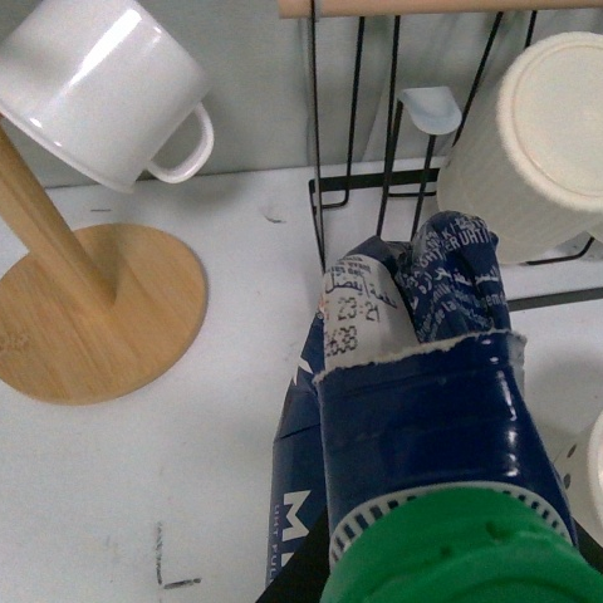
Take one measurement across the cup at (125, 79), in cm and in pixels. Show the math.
Physical size ≈ 6.5 cm
Edge pixels: (56, 155), (167, 33)
Size in pixels = sqrt((167 - 56)^2 + (155 - 33)^2) = 165 px
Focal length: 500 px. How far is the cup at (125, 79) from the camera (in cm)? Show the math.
Distance from the camera = focal length * physical size / size in pixels = 500 * 6.5 / 165 = 19.7 cm
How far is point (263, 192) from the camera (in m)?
0.37
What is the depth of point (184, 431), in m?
0.28
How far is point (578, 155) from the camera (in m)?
0.19
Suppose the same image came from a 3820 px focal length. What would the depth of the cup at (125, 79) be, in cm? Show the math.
Distance from the camera = focal length * physical size / size in pixels = 3820 * 6.5 / 165 = 150.5 cm
